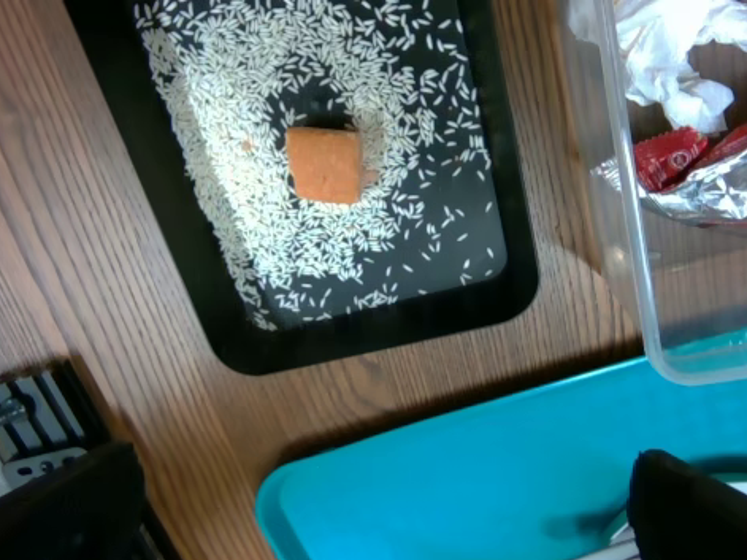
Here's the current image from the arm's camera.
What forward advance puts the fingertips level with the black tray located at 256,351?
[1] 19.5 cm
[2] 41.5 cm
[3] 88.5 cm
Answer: [1]
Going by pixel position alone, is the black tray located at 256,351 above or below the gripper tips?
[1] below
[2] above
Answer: [2]
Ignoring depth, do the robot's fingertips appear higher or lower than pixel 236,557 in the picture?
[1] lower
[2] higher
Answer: [2]
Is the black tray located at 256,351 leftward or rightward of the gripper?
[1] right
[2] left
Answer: [2]
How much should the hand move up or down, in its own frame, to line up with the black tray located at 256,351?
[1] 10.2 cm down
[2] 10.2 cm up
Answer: [1]
